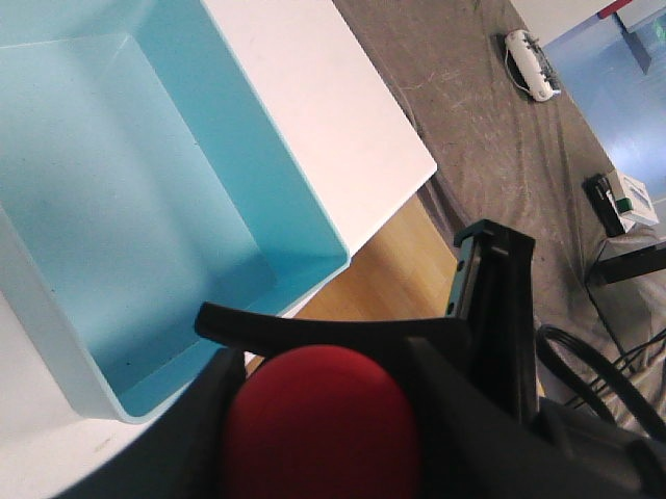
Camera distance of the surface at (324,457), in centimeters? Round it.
The camera is 9 cm from the surface at (324,457).
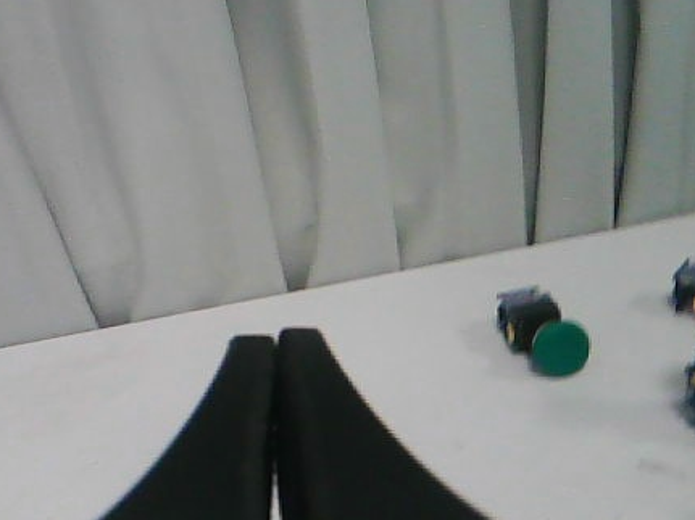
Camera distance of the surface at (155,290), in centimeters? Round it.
The camera is 67 cm from the surface at (155,290).
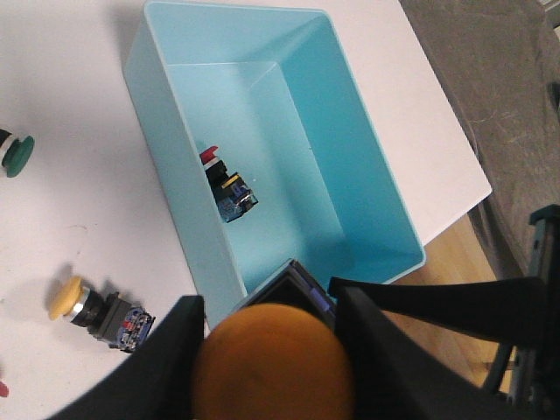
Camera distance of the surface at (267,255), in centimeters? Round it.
The camera is 48 cm from the surface at (267,255).
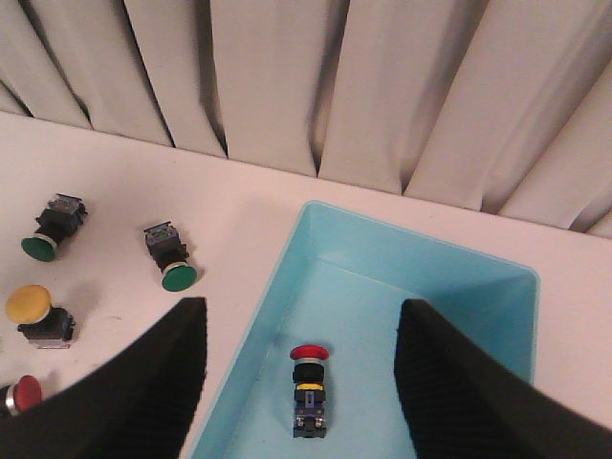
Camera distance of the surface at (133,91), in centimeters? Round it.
The camera is 57 cm from the surface at (133,91).
